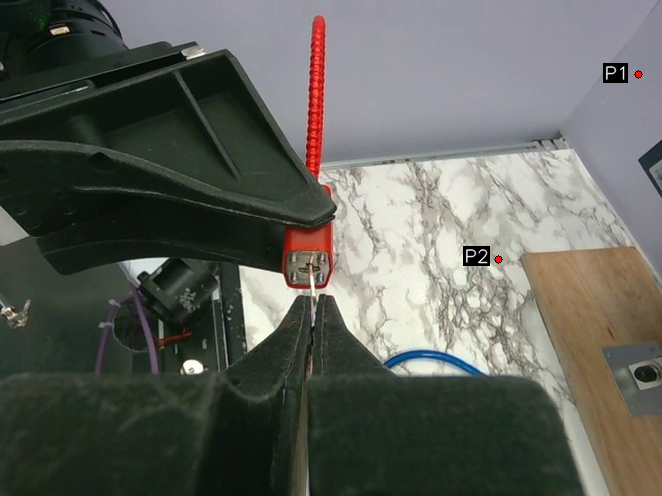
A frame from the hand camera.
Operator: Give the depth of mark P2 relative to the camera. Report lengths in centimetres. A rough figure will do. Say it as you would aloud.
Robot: sixty-nine centimetres
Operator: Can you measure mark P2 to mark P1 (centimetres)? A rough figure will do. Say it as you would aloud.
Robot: forty-one centimetres
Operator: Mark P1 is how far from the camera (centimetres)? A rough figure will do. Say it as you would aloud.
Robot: seventy centimetres
